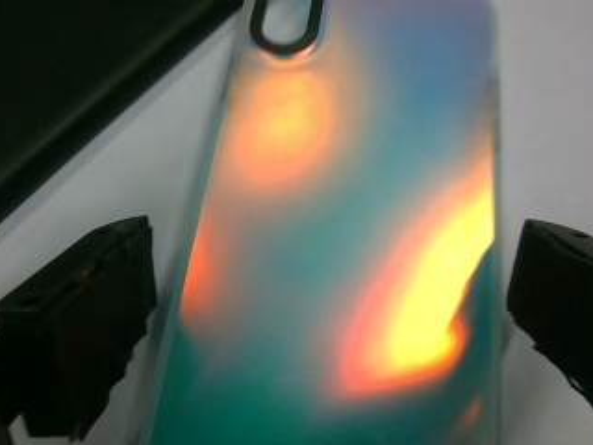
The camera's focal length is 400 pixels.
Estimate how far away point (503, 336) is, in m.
0.098
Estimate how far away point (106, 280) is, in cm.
7.0
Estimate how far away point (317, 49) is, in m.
0.120
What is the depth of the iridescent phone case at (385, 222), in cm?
10.6
